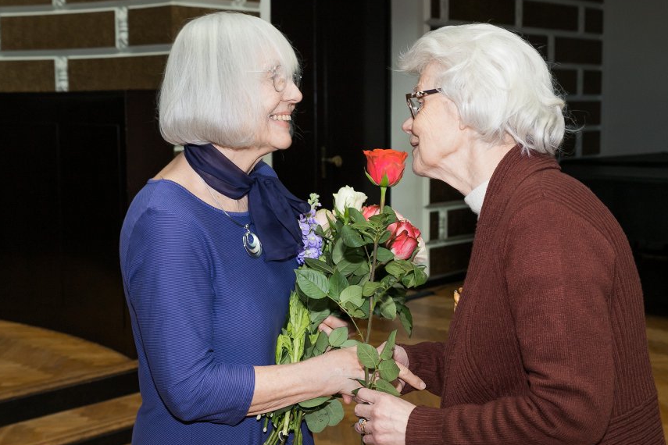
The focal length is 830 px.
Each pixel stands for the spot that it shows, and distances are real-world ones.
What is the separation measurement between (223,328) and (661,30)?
8639mm

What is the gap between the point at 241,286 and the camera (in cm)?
171

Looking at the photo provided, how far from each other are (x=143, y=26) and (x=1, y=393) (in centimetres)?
230

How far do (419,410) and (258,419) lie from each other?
365 mm

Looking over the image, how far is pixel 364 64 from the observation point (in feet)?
22.4

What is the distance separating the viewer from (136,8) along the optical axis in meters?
5.14

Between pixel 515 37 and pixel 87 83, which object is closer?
pixel 515 37

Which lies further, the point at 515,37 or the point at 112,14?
the point at 112,14

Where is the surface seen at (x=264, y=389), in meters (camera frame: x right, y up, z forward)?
(-0.14, -0.32, 1.62)

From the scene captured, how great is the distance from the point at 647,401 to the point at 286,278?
0.78m

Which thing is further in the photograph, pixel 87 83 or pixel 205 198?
pixel 87 83

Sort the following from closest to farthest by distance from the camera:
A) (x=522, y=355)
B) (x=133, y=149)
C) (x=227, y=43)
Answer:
(x=522, y=355), (x=227, y=43), (x=133, y=149)

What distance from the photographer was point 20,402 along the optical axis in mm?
4291

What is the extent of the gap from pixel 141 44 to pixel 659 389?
370 centimetres

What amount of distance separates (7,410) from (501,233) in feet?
11.5

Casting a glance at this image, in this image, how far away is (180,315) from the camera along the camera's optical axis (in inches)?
61.6

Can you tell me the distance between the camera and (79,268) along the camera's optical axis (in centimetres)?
534

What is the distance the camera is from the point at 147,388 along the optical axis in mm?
1744

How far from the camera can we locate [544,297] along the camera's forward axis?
4.46 ft

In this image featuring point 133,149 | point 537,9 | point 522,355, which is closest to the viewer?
point 522,355

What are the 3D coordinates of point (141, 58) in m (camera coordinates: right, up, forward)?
(-1.21, 1.02, 5.19)

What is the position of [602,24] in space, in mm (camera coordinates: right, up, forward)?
(2986, 2201, 9177)

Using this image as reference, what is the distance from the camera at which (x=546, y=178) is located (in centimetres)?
151
